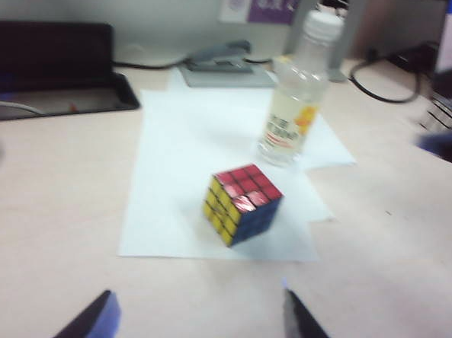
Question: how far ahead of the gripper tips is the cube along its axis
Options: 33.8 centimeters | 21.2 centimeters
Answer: 21.2 centimeters

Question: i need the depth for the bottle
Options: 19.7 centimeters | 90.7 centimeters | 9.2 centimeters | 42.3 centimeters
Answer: 42.3 centimeters

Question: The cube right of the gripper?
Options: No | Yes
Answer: Yes

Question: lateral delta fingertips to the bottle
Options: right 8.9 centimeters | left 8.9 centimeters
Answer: right 8.9 centimeters

